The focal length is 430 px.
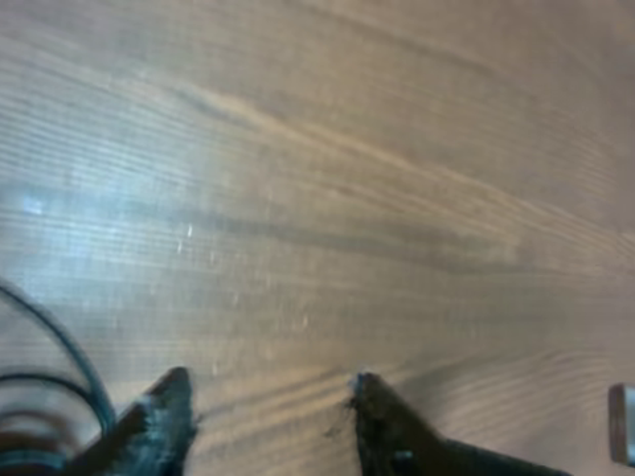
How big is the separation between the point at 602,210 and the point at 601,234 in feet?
0.112

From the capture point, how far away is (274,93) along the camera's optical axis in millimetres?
275

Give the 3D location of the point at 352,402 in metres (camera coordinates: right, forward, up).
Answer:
(0.024, 0.305, -0.116)

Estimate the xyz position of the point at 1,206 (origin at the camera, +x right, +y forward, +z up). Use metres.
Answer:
(-0.139, 0.177, 0.014)

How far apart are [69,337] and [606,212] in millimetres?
674

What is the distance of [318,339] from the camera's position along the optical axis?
0.288m

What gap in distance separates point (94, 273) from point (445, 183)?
0.973ft

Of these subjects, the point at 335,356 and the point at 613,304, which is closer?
the point at 335,356

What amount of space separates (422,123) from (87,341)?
30.3 cm

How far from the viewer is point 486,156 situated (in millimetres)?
434

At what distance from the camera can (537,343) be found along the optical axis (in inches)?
18.89

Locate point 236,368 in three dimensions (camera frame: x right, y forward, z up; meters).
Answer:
(-0.048, 0.248, -0.076)

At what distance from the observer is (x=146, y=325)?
21.6 centimetres

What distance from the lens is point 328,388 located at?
0.292m

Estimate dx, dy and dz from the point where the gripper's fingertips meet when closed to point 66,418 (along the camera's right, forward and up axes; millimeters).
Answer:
(-107, 95, -51)

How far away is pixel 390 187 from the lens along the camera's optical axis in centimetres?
34.2

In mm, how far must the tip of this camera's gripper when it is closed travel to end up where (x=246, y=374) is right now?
167

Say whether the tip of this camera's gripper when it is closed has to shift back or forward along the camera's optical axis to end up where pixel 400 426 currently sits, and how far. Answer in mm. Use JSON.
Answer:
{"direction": "back", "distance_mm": 26}

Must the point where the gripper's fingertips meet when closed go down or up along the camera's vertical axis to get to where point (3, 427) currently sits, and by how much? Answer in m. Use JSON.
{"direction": "down", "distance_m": 0.049}

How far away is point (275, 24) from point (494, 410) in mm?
387

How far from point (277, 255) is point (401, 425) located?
20.6 centimetres

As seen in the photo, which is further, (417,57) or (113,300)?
(417,57)

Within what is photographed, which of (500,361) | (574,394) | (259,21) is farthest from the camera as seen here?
(574,394)

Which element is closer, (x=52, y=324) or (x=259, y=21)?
(x=52, y=324)

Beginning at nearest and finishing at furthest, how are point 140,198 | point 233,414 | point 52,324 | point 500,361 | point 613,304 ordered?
point 52,324
point 140,198
point 233,414
point 500,361
point 613,304

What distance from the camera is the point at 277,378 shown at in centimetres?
26.6

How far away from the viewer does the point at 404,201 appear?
13.86 inches
